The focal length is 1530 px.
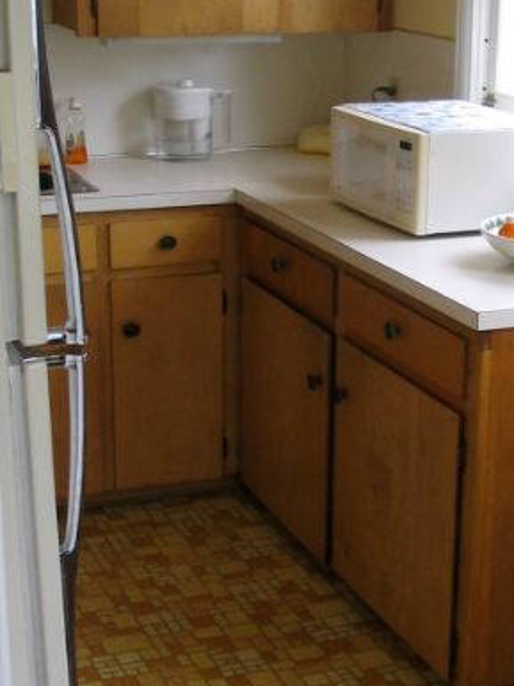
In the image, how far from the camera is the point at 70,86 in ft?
14.1

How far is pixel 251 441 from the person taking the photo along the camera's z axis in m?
4.11

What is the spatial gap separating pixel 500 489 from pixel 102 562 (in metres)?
1.25

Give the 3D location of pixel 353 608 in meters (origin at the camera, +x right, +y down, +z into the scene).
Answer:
(0.23, 0.62, 3.61)

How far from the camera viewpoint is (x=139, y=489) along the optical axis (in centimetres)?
413

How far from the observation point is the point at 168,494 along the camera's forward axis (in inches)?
166

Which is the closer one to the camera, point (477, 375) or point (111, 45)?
point (477, 375)

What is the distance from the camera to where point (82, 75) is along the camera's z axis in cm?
429

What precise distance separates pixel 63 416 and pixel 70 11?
1.08 m

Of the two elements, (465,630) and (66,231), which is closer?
(66,231)

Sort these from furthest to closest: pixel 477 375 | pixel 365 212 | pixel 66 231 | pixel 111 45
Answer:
pixel 111 45 > pixel 365 212 > pixel 477 375 > pixel 66 231

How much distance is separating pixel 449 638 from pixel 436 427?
0.44 meters

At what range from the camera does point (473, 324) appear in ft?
9.32

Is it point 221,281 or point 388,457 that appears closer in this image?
point 388,457

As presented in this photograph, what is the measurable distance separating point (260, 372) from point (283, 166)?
63 cm

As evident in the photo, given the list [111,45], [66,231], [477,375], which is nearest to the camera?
[66,231]

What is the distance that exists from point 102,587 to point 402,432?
3.07ft

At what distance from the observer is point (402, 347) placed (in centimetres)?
317

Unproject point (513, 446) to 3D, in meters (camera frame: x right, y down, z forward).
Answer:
(0.50, 0.20, 2.96)

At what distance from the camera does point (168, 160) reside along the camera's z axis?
4307 mm

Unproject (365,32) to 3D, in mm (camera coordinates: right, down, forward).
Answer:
(309, -886, 4325)

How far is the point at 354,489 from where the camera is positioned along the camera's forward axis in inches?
137

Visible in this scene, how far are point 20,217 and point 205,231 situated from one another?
2.25m
